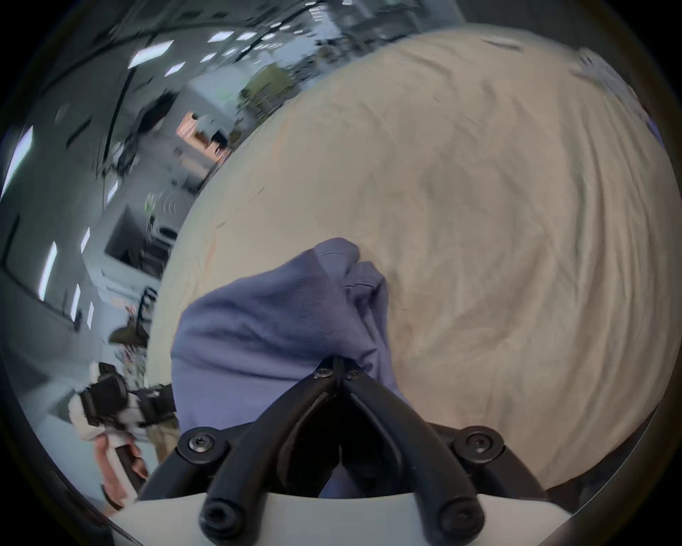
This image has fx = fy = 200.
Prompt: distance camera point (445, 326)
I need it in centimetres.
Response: Around 9.0 cm

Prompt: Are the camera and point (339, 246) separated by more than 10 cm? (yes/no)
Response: Yes

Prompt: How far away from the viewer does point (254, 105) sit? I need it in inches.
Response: Around 160.0 in

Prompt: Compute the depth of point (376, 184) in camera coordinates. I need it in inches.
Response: Around 6.0 in

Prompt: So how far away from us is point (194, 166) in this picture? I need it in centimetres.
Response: Around 533.5 cm

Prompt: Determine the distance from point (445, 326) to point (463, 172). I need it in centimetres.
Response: Around 10.5 cm

